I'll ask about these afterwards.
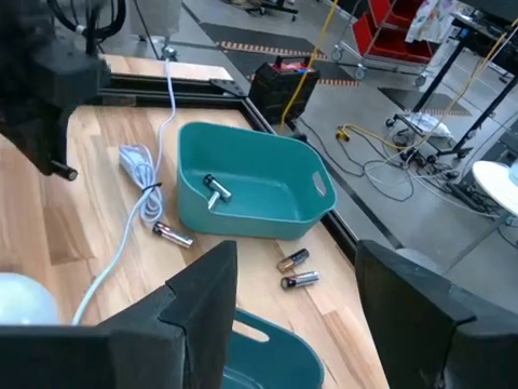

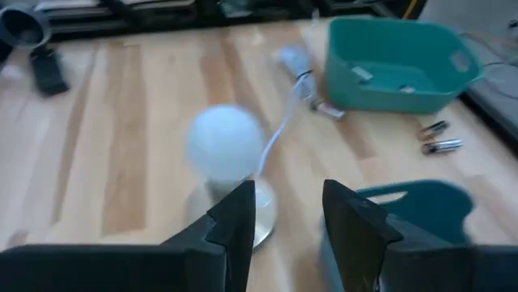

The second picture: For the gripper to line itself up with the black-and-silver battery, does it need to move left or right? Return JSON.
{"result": "right"}
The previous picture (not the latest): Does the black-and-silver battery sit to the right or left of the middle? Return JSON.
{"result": "left"}
